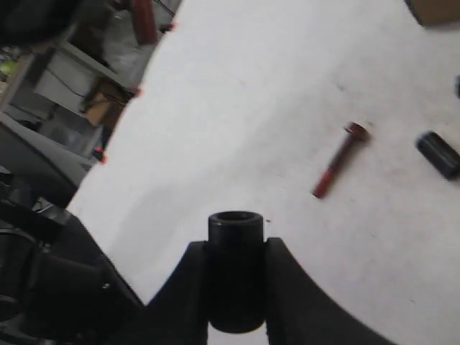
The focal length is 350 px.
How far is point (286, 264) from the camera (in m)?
0.092
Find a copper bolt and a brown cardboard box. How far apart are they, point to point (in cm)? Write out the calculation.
Copper bolt: pixel (356, 132), depth ≈ 25.1 cm
Brown cardboard box: pixel (430, 12), depth ≈ 23.9 cm
Gap across the image ≈ 9.1 cm
Depth gap = 25.1 − 23.9 = 1.2 cm
Distance = √(gap across the image² + depth gap²) = √(9.1² + 1.2²) = 9.2 cm
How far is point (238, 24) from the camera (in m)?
0.362
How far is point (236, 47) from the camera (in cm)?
35.6
